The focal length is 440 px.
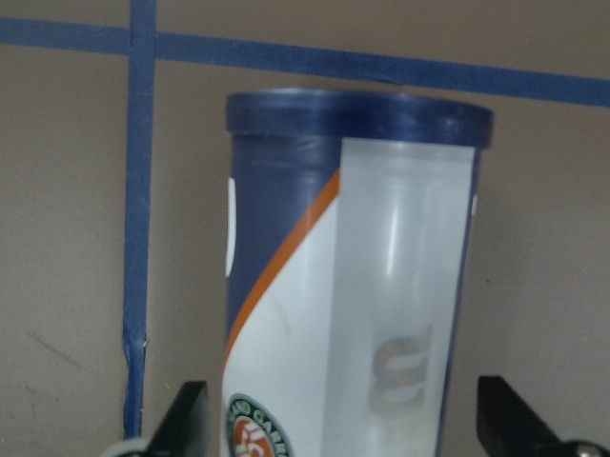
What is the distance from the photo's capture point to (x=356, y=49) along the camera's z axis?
16.6 cm

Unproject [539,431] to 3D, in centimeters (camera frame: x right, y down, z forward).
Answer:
(5.9, 5.1, 11.1)

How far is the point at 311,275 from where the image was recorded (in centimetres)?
10.8

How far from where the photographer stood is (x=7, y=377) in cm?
19.5

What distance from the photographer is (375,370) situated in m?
0.111

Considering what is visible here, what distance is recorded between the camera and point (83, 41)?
0.169 metres

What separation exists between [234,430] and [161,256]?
3.26 inches

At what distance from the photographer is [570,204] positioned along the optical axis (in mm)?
173

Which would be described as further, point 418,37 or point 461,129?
point 418,37

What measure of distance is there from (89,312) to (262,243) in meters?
0.116

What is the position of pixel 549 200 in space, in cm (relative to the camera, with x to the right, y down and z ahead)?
(9.5, -1.2, 17.3)

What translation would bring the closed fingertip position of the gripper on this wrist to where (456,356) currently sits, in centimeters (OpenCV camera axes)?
(5.1, -0.4, 2.6)

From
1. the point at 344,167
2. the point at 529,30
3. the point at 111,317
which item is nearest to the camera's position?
the point at 344,167

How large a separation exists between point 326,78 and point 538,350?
0.463 feet

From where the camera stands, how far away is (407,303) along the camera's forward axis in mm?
109

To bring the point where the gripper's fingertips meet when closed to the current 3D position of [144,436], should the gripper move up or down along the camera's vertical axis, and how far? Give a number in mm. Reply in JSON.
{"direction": "down", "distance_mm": 35}

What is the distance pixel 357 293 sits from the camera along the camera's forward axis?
107mm

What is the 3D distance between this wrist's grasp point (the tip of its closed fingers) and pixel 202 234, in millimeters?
81

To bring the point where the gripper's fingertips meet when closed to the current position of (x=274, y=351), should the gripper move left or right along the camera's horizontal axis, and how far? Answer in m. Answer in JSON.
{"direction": "left", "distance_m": 0.020}

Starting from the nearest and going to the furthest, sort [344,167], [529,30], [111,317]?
[344,167]
[529,30]
[111,317]

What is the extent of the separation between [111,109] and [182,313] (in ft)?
0.286

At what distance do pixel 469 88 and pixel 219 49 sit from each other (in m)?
0.096

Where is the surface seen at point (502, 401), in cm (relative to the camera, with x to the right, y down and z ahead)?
(5.7, 5.0, 12.8)

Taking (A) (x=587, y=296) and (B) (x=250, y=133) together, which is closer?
(B) (x=250, y=133)

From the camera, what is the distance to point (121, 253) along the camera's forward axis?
184 mm

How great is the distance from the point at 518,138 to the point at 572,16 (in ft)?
0.154
